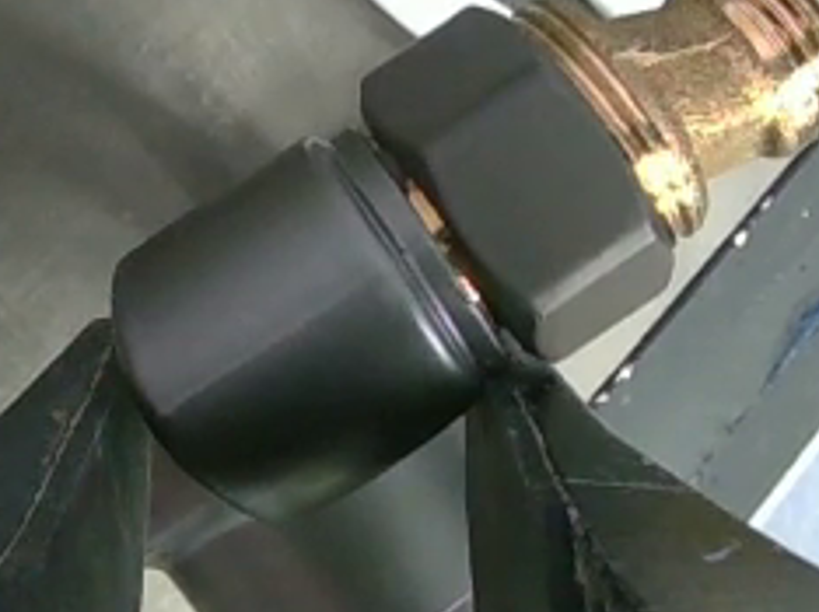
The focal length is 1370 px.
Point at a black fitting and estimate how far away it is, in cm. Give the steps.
Pixel: (302, 337)
Endpoints: (151, 428), (434, 248)
Size in the image = √((434 − 151)² + (428 − 248)²) = 335 px
Physical size ≈ 3.1 cm
Distance from the camera = focal length × physical size ÷ size in the image = 1370 × 3.1 ÷ 335 = 12.7 cm
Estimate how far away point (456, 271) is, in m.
0.12
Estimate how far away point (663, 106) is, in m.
0.12
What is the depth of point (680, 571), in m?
0.08
